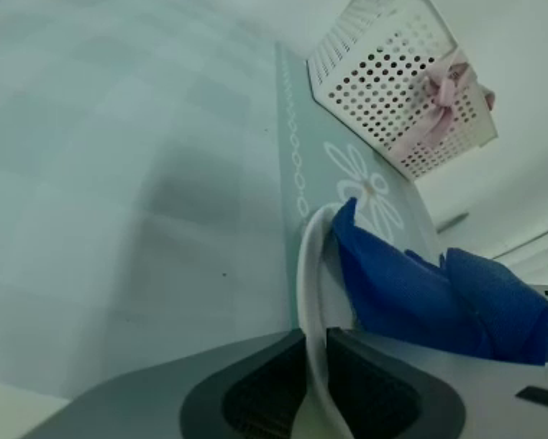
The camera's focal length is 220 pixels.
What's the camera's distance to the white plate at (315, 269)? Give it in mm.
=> Around 136 mm
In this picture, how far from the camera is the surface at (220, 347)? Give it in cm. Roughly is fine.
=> Around 9 cm
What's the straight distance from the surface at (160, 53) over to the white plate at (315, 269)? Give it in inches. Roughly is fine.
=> Around 9 in
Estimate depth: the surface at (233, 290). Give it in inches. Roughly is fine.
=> Around 4 in
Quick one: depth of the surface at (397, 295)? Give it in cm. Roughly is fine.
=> Around 12 cm
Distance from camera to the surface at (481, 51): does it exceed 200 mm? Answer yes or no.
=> Yes
